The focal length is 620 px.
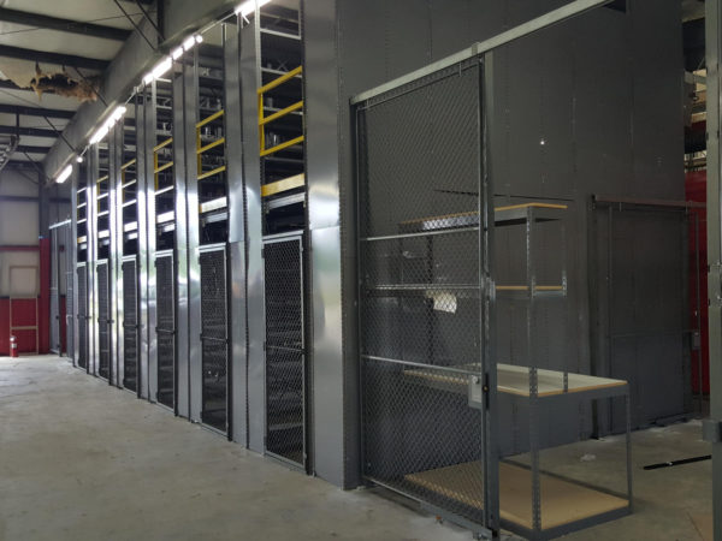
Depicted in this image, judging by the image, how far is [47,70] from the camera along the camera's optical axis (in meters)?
9.93

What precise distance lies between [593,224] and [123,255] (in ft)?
25.3

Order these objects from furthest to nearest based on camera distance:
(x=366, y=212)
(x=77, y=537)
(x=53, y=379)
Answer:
(x=53, y=379) > (x=366, y=212) > (x=77, y=537)

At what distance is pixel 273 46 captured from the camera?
23.8 feet

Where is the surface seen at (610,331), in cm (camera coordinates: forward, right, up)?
(677, 271, -66)

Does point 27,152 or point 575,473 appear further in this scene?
point 27,152

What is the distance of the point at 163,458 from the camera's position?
6211 millimetres

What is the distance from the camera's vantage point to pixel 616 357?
270 inches

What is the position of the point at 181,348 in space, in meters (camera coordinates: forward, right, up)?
(8.25, -2.38, -1.03)

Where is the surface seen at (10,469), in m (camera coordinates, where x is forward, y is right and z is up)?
(5.98, -3.36, -1.91)

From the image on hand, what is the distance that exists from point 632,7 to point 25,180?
620 inches

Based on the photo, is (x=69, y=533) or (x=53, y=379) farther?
(x=53, y=379)

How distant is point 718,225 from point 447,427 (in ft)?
10.7

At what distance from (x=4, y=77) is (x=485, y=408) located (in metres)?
10.3

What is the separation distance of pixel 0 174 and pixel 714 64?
17903 mm

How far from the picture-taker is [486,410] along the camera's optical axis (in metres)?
3.96

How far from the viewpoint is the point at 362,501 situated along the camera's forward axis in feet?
15.7

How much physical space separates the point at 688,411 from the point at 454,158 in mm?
4569

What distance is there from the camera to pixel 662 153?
746cm

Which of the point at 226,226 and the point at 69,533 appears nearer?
the point at 69,533

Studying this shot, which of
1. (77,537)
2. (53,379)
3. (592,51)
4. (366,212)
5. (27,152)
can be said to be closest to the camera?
(77,537)

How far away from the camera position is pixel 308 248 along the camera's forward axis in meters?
5.59

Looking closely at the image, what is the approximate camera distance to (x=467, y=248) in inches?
218
